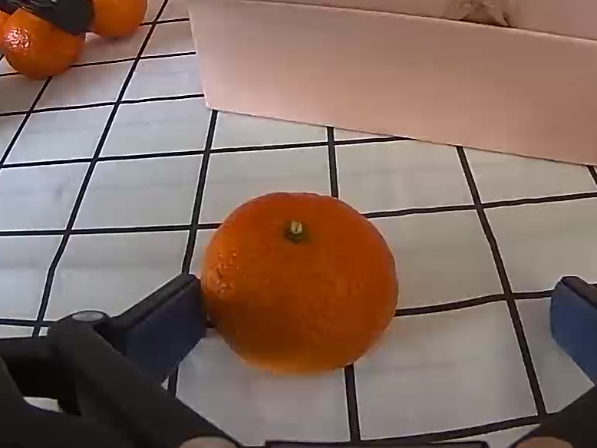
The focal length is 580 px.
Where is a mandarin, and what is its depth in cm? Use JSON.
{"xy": [300, 292], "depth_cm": 11.1}
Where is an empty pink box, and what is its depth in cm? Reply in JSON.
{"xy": [463, 15], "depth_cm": 18.2}
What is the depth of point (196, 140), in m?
0.22
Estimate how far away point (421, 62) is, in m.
0.20
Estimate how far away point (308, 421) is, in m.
0.13
